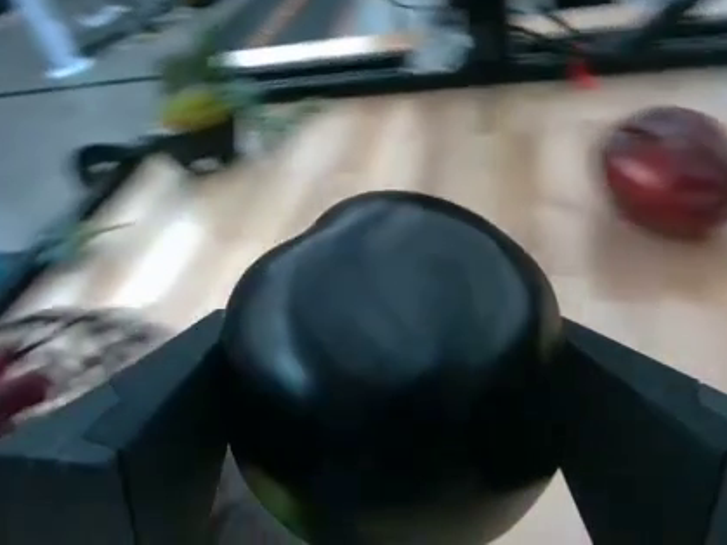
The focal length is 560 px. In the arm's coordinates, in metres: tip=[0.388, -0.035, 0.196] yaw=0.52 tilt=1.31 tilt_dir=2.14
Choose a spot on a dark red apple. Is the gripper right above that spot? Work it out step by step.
Dark red apple: at (674, 165)
Going straight down, the gripper lands at: (386, 335)
Gap right in the image ≈ 0.174 m
Gap up in the image ≈ 0.216 m
Image right, in the arm's axes = (cos(yaw), sin(yaw)) = (cos(0.52), sin(0.52)) = (0.868, 0.497)
Image up, in the arm's axes = (-sin(yaw), cos(yaw)) = (-0.497, 0.868)
Move = gap right × image right + gap up × image up = 0.174 × (0.868, 0.497) + 0.216 × (-0.497, 0.868) = (0.044, 0.274) m
Target = tip + move = (0.388, -0.035) + (0.044, 0.274) = (0.432, 0.239) m
Length of the move = √(0.044² + 0.274²) = 0.278 m
Lined up (within 0.02 m)? 0.278 ≥ 0.02, so no
